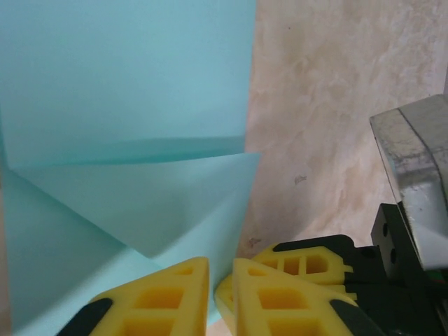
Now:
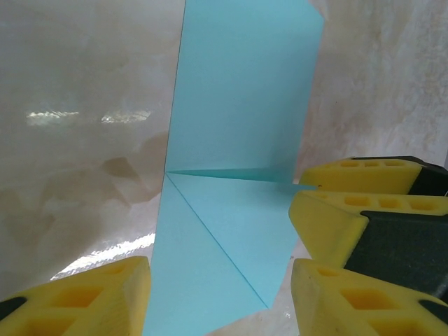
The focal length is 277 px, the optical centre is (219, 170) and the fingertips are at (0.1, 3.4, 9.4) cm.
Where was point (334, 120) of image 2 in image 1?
[290, 54]
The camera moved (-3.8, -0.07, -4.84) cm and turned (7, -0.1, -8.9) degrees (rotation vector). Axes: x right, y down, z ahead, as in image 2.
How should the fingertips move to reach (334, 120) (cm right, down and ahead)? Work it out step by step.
Same point in image 1: (290, 54)
Lens distortion: small
Without the rotation = (290, 54) rotated by (-7, 0.1, 8.9) degrees = (302, 104)
Parallax in x = 302 − 334 = -32 px
Pixels from centre = 302 − 219 = 83 px
Depth = (focal length × move right − pixels from centre × move ahead) ÷ parallax = (277 × (-3.8) − 83 × (-4.84)) ÷ (-32) = (-1052.6 − (-401.72)) ÷ (-32) = -650.88 ÷ (-32) = 20.3 cm
Right of the camera = (x − centre x) × depth ÷ focal length = (334 − 219) × 20.3 ÷ 277 = 8.4 cm
Down from the camera = (y − centre y) × depth ÷ focal length = (120 − 170) × 20.3 ÷ 277 = -3.7 cm
From the fingertips = (right, down, depth) − fingertips = (8.4, -3.7, 20.3) − (0.1, 3.4, 9.4) = (8.3, -7.1, 10.9) cm
Would the fingertips close on that exact spot? no
